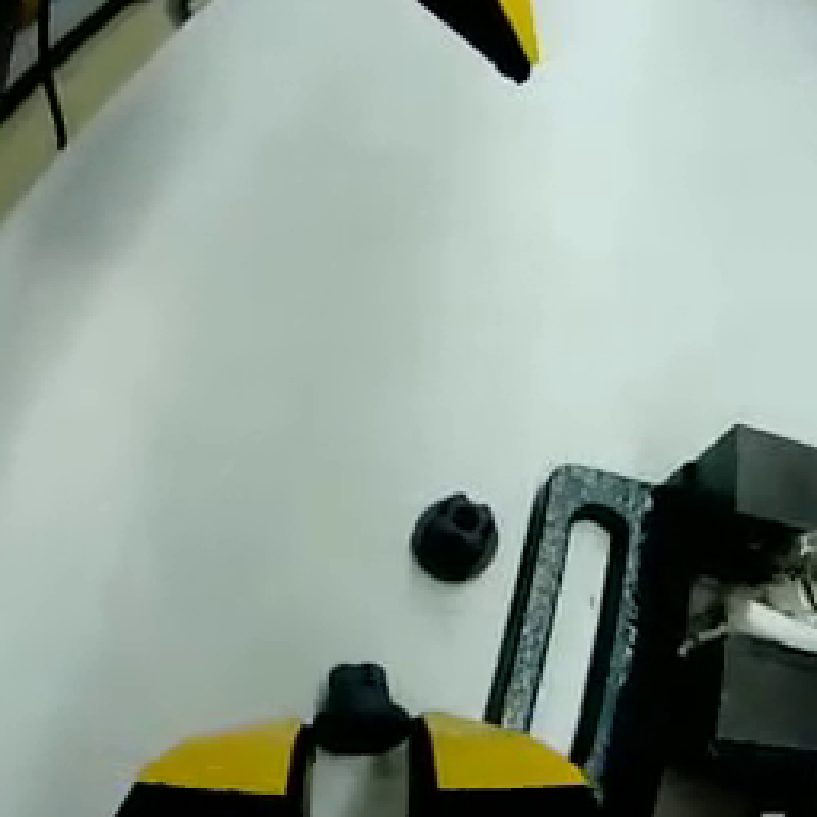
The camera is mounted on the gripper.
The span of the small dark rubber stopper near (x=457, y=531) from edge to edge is 18 millimetres.
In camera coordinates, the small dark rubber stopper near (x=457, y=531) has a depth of 137 millimetres.
